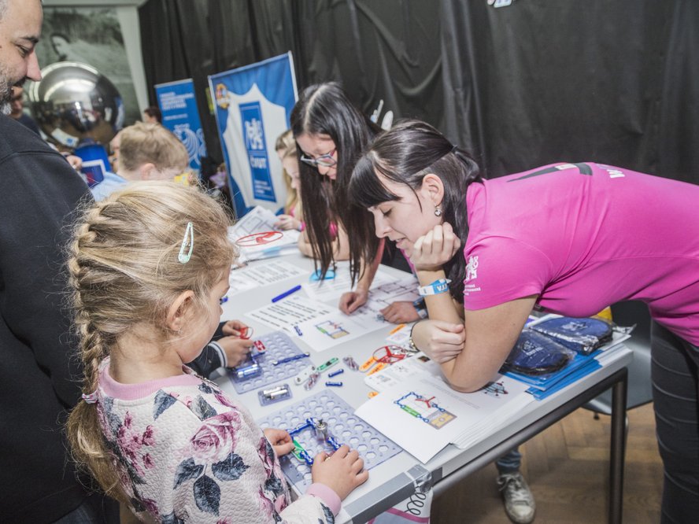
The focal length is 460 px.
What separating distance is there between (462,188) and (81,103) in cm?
353

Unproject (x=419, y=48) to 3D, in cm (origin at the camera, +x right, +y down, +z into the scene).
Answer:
(37, -112, 240)

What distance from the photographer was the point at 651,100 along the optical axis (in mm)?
1555

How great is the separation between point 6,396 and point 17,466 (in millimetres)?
132

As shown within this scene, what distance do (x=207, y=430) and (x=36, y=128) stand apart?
11.8 ft

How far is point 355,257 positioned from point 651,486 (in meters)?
1.36

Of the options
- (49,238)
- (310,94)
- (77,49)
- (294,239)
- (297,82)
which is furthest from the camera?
(77,49)

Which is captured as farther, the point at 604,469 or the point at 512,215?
the point at 604,469

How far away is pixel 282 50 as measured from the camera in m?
3.55

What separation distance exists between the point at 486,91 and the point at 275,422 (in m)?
1.77

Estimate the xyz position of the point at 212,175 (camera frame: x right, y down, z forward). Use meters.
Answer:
(-1.52, -0.97, 5.16)

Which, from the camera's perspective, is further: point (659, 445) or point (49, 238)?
point (659, 445)

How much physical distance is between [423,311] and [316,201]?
585 mm

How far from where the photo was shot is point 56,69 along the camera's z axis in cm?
365

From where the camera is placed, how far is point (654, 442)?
6.01ft

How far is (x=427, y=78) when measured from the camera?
7.79ft

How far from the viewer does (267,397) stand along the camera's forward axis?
1.07m

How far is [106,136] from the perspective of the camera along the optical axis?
371 centimetres

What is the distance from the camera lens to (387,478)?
82cm

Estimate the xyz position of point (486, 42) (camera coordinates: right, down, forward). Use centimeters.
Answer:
(61, -98, 203)

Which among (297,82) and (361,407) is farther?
(297,82)

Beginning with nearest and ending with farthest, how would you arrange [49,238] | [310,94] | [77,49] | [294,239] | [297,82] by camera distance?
[49,238], [310,94], [294,239], [297,82], [77,49]

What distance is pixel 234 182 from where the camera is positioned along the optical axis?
4.87m
